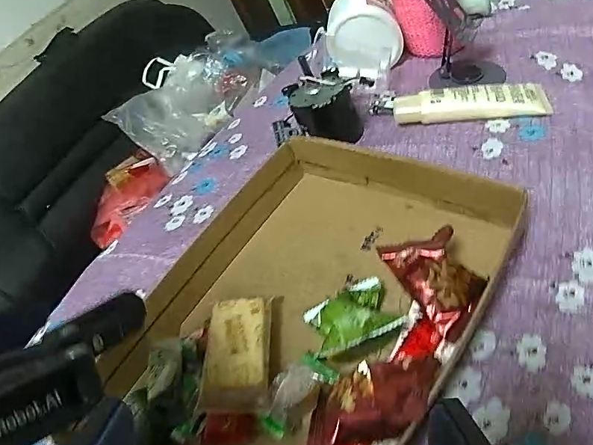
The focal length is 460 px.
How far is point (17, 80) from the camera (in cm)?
115.4
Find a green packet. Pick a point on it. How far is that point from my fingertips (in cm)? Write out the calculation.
Where the fingertips would meet: at (283, 406), depth: about 12.9 cm
Green packet: at (346, 322), depth: about 24.3 cm
Ahead = object depth - fingertip depth = 24.3 - 12.9 = 11.4 cm
Right of the fingertips: about 3.4 cm
Down from the fingertips: about -1.4 cm
Straight-line distance = sqrt(ahead^2 + right^2 + down^2) = sqrt(11.4^2 + 3.4^2 + (-1.4)^2) = 12.0 cm
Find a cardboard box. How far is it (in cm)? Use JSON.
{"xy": [305, 224], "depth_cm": 35.1}
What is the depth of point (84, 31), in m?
1.176
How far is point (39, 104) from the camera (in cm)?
107.5
